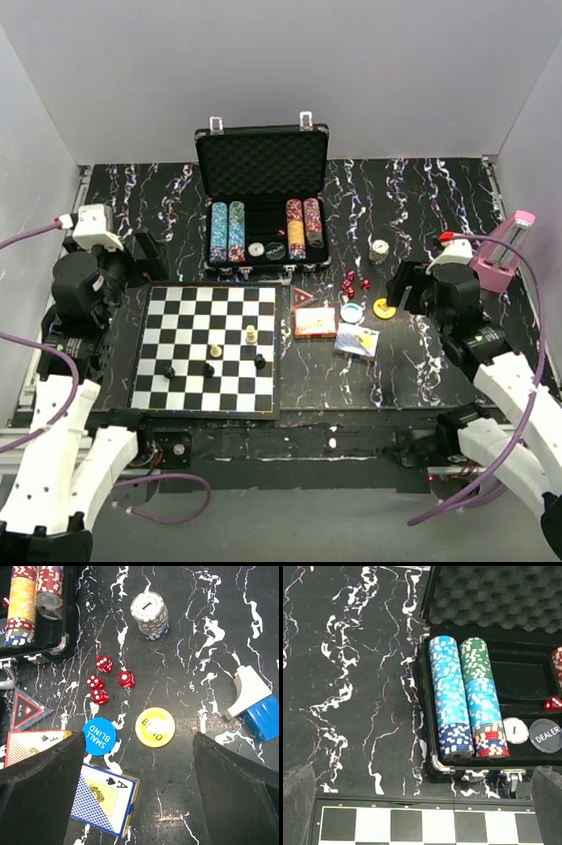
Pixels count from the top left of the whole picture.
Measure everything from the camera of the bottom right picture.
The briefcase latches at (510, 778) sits 17.4 inches from the camera.
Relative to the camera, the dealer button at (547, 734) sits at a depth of 19.9 inches.
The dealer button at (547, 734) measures 2.0 inches across.
